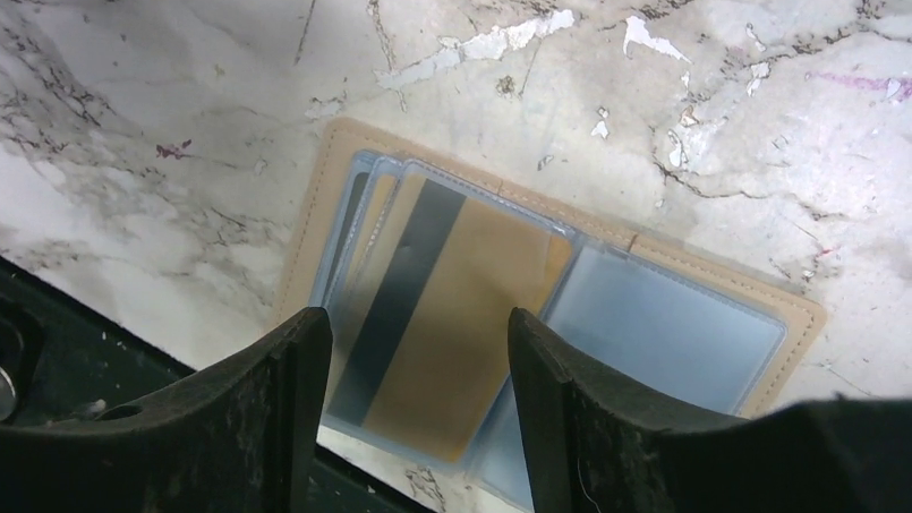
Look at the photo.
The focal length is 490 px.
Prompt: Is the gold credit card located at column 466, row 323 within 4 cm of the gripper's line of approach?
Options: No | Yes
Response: Yes

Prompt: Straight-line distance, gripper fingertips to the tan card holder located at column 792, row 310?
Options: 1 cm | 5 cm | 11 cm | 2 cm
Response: 11 cm

